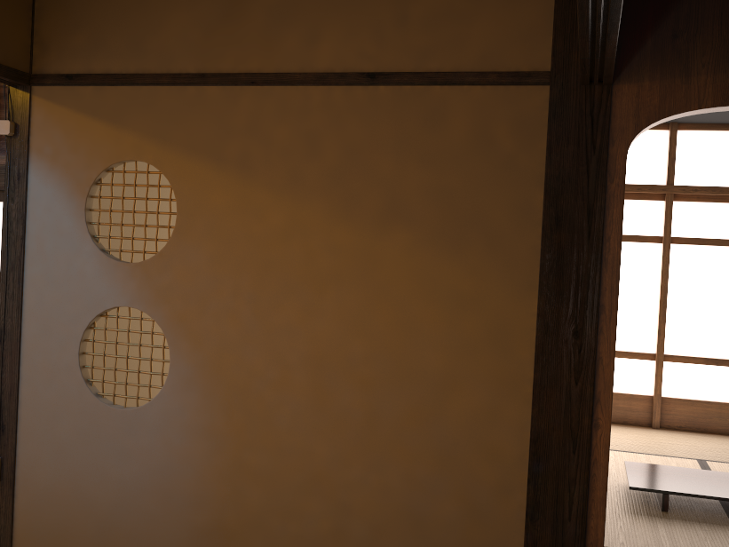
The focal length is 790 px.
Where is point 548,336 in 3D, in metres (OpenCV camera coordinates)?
(0.65, 0.22, 2.77)

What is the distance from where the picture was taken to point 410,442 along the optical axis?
2.92 metres

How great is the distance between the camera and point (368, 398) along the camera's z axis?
2.97 metres

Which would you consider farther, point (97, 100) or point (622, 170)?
point (97, 100)

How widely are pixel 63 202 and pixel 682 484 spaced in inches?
145

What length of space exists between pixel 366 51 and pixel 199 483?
1808 mm

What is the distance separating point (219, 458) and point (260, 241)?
2.86 feet

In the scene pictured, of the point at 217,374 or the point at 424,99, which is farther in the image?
the point at 217,374

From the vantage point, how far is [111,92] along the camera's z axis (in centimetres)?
325

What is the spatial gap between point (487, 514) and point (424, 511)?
23cm

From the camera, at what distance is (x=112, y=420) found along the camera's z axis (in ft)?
10.7

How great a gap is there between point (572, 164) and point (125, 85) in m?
1.80

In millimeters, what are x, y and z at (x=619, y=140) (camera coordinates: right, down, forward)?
(883, -460, 2701)

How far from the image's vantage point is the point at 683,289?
10517 millimetres

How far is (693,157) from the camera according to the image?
1057cm

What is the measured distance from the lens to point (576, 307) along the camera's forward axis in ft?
9.00

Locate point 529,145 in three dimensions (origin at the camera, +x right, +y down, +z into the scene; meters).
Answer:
(0.59, -0.46, 2.79)

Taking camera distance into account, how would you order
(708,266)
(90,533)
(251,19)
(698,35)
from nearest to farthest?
(698,35)
(251,19)
(90,533)
(708,266)

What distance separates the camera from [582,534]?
2.75 meters

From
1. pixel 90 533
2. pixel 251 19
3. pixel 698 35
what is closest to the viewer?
pixel 698 35

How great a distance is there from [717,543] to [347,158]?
2.76 m

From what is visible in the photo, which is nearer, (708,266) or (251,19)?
(251,19)

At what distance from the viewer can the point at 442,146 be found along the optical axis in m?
2.87
